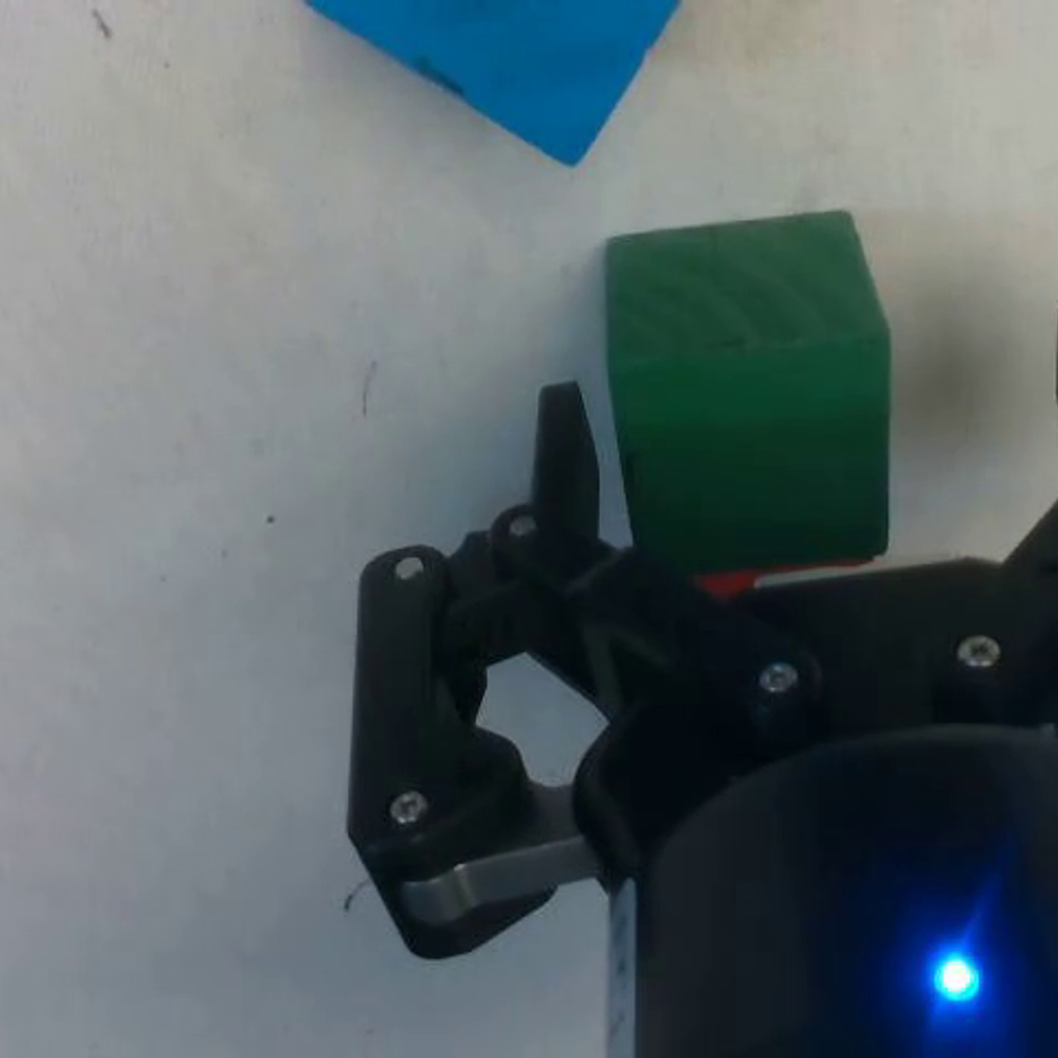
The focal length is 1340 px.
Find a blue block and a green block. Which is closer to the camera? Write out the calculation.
Blue block: at (545, 67), depth ≈ 19.4 cm
Green block: at (750, 336), depth ≈ 22.4 cm
Compare the depths: 19.4 < 22.4
Answer: blue block
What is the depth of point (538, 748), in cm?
35.6
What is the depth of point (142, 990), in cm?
41.7
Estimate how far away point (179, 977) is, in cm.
41.3
